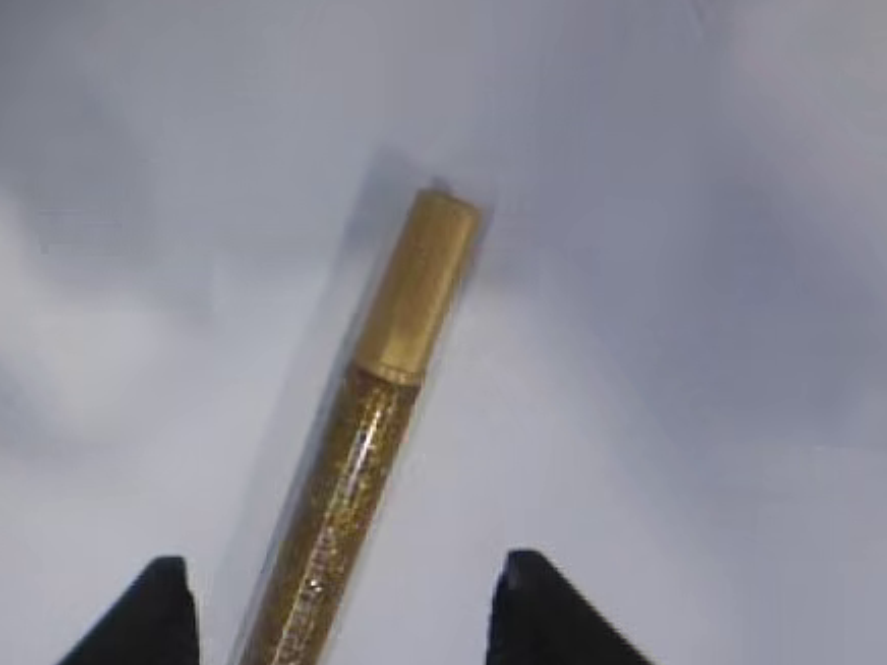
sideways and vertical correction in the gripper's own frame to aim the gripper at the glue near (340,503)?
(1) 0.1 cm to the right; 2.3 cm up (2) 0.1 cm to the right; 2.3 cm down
2
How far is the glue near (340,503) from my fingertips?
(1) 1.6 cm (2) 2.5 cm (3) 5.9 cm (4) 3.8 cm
3
